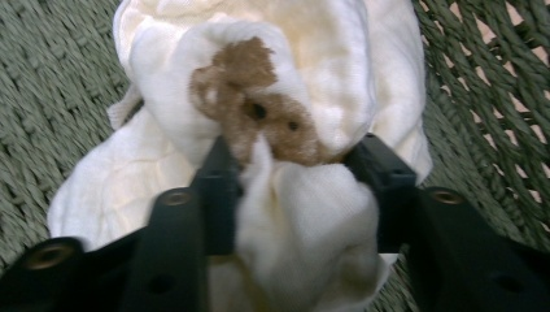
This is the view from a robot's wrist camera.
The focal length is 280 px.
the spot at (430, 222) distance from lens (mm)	65
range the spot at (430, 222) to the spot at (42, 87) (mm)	156
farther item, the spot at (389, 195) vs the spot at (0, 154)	spot at (0, 154)
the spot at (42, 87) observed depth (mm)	122
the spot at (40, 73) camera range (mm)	124
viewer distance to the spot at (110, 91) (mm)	124
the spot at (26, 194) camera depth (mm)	118
